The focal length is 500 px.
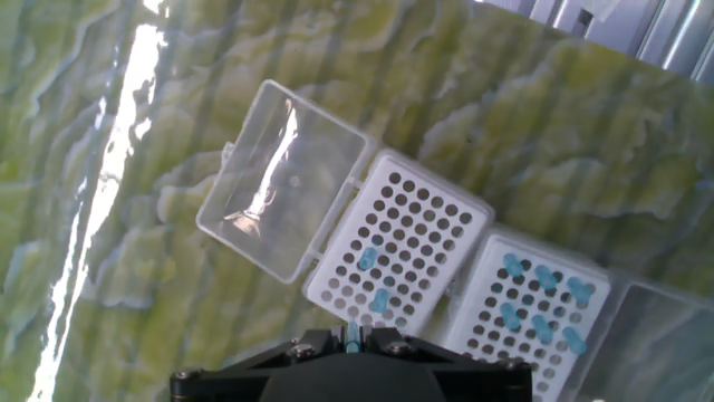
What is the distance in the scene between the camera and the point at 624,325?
1.242ft

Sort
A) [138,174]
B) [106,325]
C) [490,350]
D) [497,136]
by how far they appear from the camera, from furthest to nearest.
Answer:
[106,325], [138,174], [497,136], [490,350]

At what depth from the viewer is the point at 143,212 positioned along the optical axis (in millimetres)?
410

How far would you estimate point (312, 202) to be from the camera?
391mm

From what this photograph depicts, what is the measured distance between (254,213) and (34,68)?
0.687 ft

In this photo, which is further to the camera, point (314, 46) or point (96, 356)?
point (96, 356)

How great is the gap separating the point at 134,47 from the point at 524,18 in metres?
0.290

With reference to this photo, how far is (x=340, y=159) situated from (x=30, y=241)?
275 mm

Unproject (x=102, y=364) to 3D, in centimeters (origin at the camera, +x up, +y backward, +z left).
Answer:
(-14.5, -43.9, 22.4)

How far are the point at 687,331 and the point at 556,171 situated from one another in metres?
0.155

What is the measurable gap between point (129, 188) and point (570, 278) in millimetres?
336

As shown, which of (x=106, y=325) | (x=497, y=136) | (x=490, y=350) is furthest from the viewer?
(x=106, y=325)

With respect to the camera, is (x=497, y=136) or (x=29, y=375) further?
(x=29, y=375)

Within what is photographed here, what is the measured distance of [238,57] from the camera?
1.245ft

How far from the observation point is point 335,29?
1.207 feet

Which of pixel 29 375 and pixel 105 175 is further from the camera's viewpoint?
pixel 29 375

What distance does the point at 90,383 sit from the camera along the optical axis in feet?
1.454

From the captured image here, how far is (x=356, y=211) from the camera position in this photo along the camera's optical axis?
1.092 feet

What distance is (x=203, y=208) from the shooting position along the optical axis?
403 millimetres

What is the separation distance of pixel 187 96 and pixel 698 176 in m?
0.378

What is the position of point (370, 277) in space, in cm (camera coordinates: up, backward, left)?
(-5.4, -33.8, -0.6)

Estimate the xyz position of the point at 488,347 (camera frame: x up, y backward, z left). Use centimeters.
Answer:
(-10.1, -33.8, -8.5)

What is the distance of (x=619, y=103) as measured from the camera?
1.161ft
